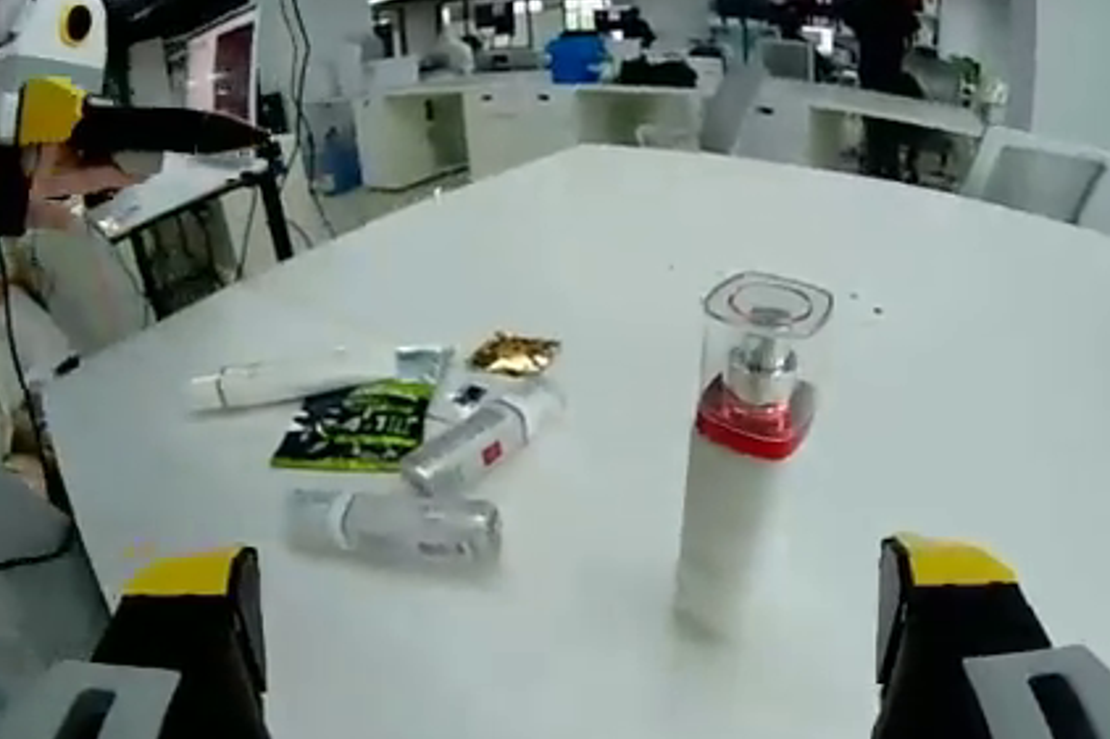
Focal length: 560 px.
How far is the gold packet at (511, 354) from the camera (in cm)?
48.7
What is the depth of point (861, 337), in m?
0.451
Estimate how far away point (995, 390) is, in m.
0.359
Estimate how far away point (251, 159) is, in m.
0.700
